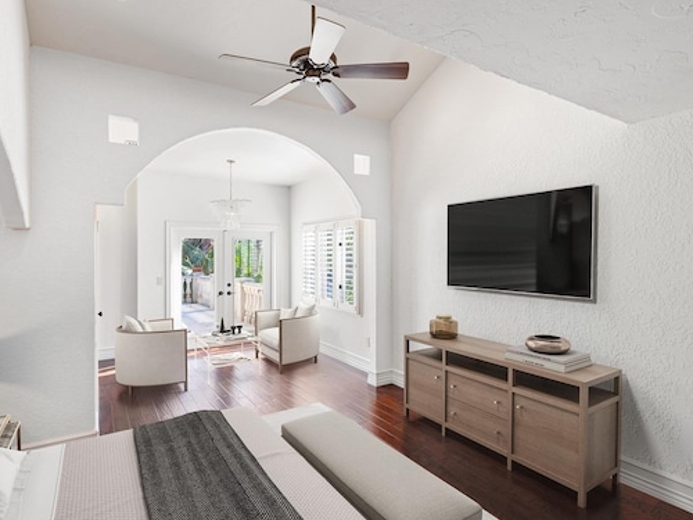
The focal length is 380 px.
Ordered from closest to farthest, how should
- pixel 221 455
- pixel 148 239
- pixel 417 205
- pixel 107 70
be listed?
pixel 221 455, pixel 107 70, pixel 417 205, pixel 148 239

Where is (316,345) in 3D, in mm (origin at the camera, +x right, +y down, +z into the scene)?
(-438, 1197, 5257)

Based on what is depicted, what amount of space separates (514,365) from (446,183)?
1.86 m

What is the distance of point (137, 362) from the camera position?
383cm

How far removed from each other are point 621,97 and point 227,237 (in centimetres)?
556

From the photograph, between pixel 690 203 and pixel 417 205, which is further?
pixel 417 205

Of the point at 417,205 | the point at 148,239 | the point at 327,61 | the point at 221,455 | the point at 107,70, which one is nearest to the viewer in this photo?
the point at 221,455

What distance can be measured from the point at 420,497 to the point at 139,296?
16.7 ft

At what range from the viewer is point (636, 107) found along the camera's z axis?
2.37m

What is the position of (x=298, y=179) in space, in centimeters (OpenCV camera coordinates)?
(-84, -135, 639)

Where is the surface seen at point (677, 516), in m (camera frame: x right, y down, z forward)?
(1.87, 1.47, 2.37)

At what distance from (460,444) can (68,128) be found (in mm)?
3888

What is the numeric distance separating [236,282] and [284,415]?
3.55 m

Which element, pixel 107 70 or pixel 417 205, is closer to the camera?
pixel 107 70

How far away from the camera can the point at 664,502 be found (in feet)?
8.18

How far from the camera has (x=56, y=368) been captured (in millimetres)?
2666

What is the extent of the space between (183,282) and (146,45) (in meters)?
3.97

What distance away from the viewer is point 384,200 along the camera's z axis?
446 cm

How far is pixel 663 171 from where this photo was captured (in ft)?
8.33

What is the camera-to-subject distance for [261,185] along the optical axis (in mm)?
6629

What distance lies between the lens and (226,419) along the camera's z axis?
86.3 inches

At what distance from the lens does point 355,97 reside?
3.94 meters

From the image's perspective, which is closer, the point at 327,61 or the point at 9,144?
the point at 9,144
